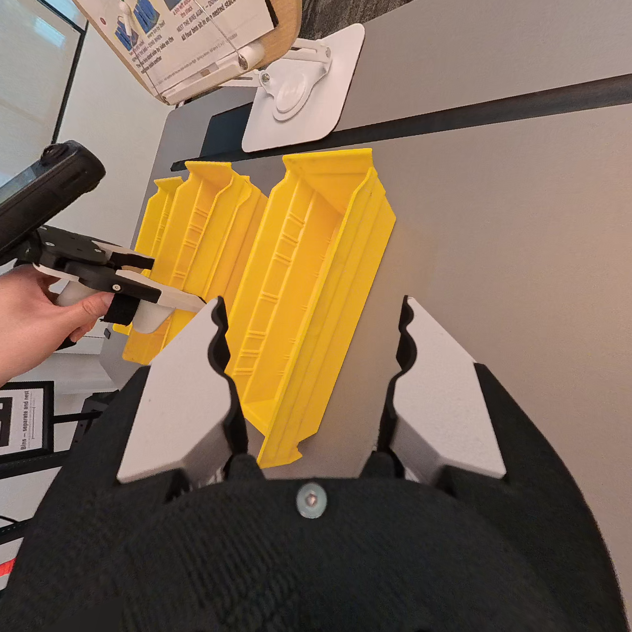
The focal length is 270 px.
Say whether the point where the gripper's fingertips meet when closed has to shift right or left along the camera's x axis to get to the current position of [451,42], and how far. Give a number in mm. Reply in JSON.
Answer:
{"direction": "right", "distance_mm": 150}

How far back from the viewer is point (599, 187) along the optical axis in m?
0.203

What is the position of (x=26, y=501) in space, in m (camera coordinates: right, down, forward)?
(-2.287, 1.464, 2.092)

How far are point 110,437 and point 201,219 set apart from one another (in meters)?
0.361

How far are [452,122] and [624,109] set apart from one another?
12.7 centimetres

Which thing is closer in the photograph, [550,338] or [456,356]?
[456,356]

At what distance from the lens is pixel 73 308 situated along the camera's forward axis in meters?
0.238

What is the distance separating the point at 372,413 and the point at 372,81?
1.363 ft

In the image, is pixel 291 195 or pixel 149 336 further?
pixel 149 336

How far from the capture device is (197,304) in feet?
0.989

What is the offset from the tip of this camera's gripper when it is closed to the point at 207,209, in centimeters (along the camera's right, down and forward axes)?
(-14.9, -13.6, 21.7)

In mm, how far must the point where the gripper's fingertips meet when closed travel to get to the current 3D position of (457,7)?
390

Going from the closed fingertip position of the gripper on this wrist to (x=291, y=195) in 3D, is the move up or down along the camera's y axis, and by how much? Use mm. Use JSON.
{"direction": "up", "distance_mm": 118}

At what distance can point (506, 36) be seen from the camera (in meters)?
0.259

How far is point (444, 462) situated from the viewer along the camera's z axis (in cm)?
6.0

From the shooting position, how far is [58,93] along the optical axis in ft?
6.809

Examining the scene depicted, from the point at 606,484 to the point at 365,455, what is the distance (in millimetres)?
176

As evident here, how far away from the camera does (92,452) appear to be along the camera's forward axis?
0.062 metres

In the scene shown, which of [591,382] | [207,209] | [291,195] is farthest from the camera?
[207,209]

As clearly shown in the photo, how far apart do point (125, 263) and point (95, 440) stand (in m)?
0.316

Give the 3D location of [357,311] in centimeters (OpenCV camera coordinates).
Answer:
(4.6, -0.5, 29.1)

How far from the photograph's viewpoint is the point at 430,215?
276mm

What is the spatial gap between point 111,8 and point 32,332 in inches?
15.48

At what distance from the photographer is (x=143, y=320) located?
282 mm

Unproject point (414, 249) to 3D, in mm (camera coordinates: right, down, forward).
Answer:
(104, -71, 280)

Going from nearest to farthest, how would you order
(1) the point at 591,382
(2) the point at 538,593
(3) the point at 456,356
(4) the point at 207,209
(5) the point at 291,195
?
1. (2) the point at 538,593
2. (3) the point at 456,356
3. (1) the point at 591,382
4. (5) the point at 291,195
5. (4) the point at 207,209

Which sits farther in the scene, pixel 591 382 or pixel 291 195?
pixel 291 195
